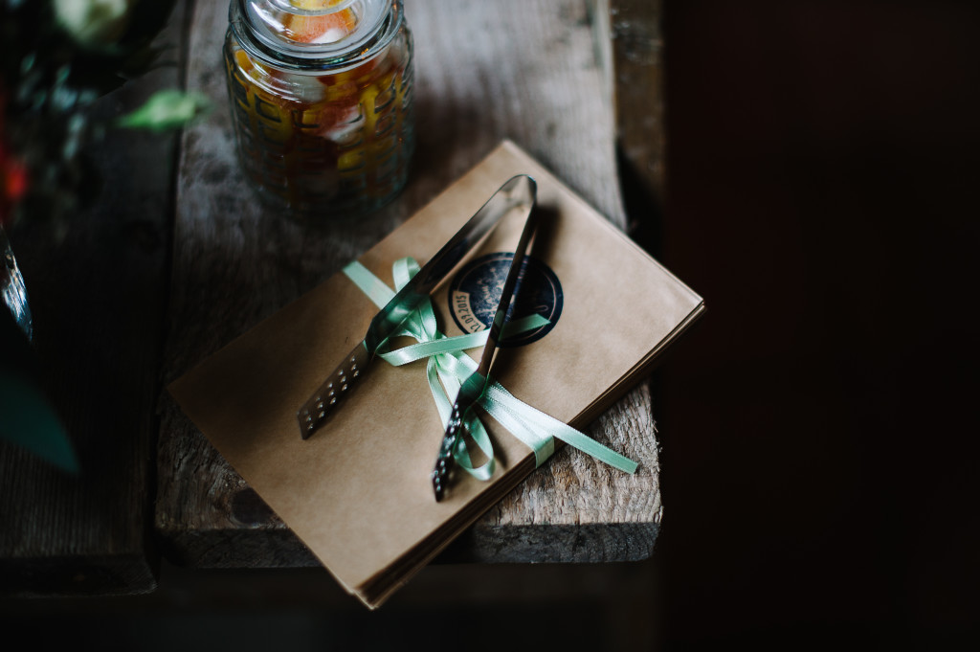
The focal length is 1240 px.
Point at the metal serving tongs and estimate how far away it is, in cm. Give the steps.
Pixel: (481, 370)
Endpoints: (436, 500), (534, 212)
Size in the image = sqrt((534 - 436)**2 + (500 - 212)**2) = 304 px
Real size ~ 12.5 cm
Depth = focal length * real size / size in the image = 1240 * 12.5 / 304 = 51.0 cm
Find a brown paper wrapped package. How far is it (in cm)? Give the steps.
Pixel: (397, 405)
Endpoints: (256, 487), (644, 252)
Size in the image = sqrt((644 - 256)**2 + (487 - 252)**2) = 454 px
Real size ~ 19.1 cm
Depth = focal length * real size / size in the image = 1240 * 19.1 / 454 = 52.2 cm
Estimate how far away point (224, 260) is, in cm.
57.1
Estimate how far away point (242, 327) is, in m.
0.55
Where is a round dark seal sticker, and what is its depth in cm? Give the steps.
Pixel: (489, 288)
Endpoints: (449, 292), (562, 298)
Size in the image = sqrt((562 - 449)**2 + (298 - 292)**2) = 113 px
Real size ~ 5.0 cm
Depth = focal length * real size / size in the image = 1240 * 5.0 / 113 = 54.9 cm
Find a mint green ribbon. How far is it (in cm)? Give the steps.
Pixel: (461, 368)
Endpoints: (344, 268), (632, 472)
Size in the image = sqrt((632 - 344)**2 + (472 - 268)**2) = 353 px
Real size ~ 14.9 cm
Depth = focal length * real size / size in the image = 1240 * 14.9 / 353 = 52.3 cm
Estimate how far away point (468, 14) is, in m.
0.66
